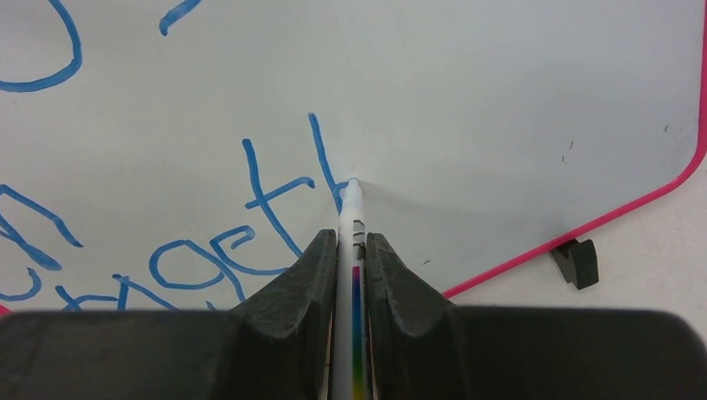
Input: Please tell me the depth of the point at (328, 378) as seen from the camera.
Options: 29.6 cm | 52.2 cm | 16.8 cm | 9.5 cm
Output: 9.5 cm
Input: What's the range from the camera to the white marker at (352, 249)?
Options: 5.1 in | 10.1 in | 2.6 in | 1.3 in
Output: 5.1 in
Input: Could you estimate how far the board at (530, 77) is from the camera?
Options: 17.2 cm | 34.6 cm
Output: 17.2 cm
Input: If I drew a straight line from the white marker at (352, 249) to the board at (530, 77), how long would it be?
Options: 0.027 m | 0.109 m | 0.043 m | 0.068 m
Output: 0.109 m
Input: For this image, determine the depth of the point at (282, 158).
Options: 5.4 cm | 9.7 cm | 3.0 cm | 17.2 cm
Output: 17.2 cm
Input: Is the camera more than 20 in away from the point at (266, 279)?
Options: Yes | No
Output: No
